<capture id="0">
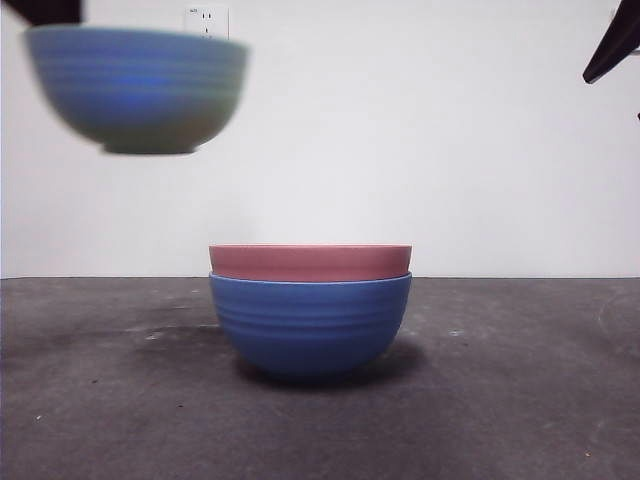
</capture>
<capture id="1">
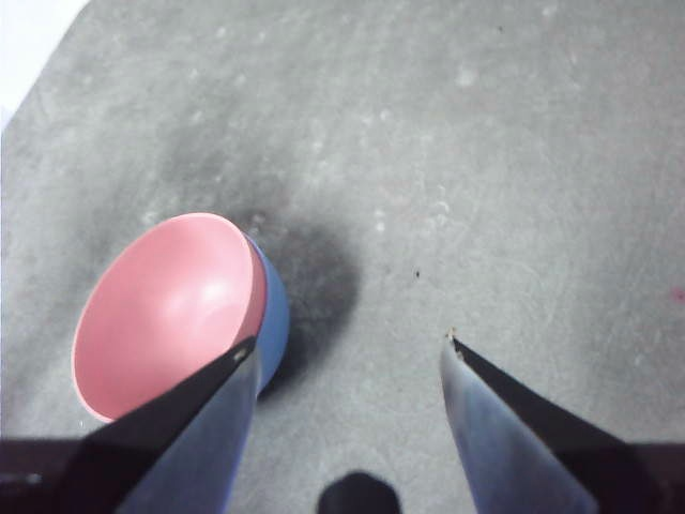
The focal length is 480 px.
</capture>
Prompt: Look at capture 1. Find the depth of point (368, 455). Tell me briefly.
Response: Point (368, 455) lies at roughly 31.2 cm from the camera.

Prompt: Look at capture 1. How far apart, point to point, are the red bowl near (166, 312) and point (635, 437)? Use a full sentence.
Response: A straight line from the red bowl near (166, 312) to point (635, 437) would be 33.3 cm long.

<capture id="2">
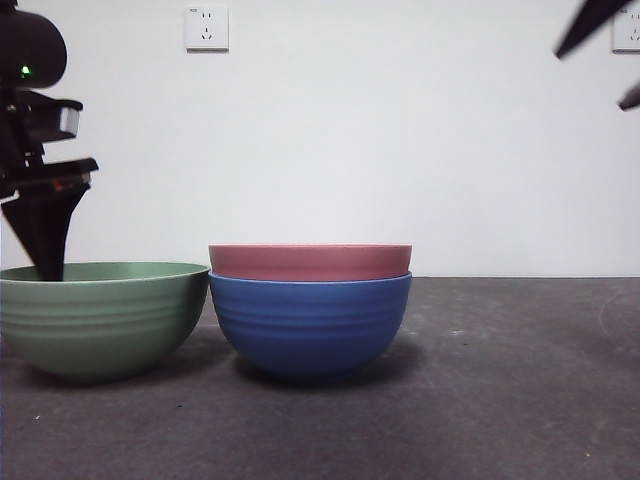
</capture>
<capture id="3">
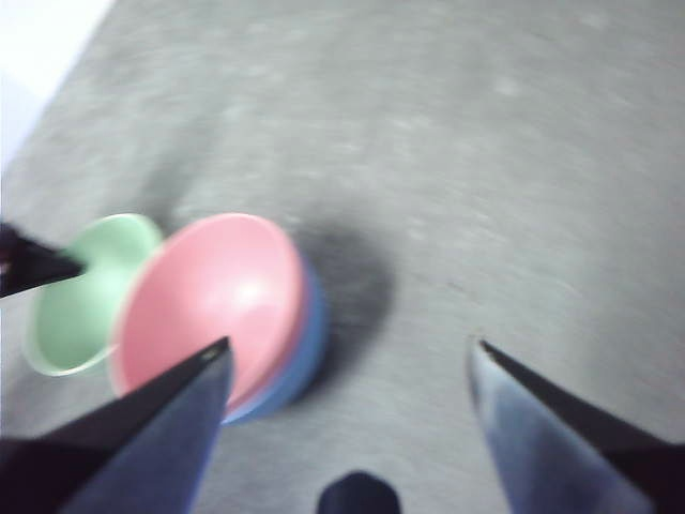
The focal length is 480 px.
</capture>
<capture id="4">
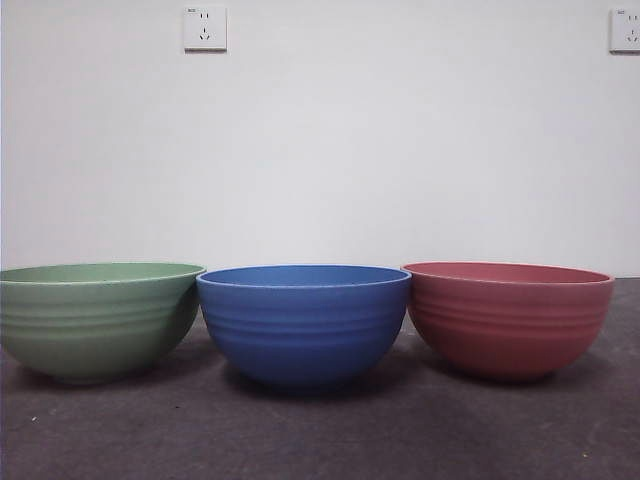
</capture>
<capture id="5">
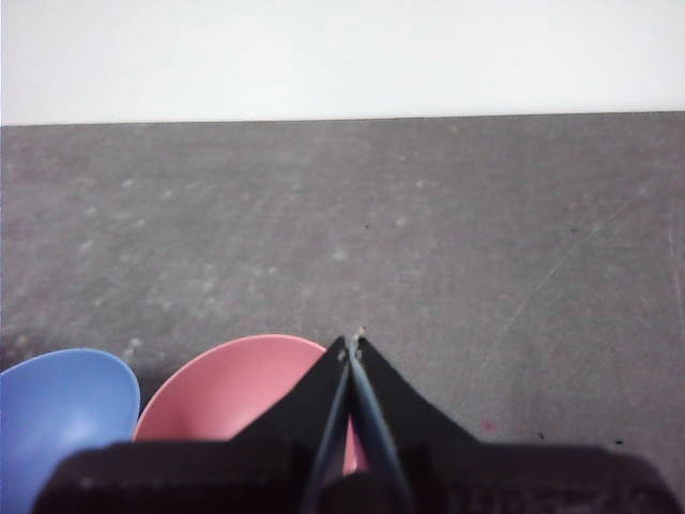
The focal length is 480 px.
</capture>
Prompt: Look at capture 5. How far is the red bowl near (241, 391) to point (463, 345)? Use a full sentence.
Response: Going straight from the red bowl near (241, 391) to point (463, 345) covers 19.2 cm.

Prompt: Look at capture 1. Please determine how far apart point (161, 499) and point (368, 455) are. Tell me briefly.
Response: The distance from point (161, 499) to point (368, 455) is 25.6 cm.

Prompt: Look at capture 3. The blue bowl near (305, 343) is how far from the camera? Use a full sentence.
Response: Looking through the camera, the blue bowl near (305, 343) is about 30.3 cm away.

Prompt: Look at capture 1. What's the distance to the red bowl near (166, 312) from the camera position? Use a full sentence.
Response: The red bowl near (166, 312) appears at a camera distance of 39.1 cm.

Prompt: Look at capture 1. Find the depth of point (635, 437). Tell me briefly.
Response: Judging by eye, point (635, 437) is 25.7 cm from the camera.

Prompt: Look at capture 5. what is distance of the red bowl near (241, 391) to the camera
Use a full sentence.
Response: The z-distance from the camera to the red bowl near (241, 391) is 36.8 cm.

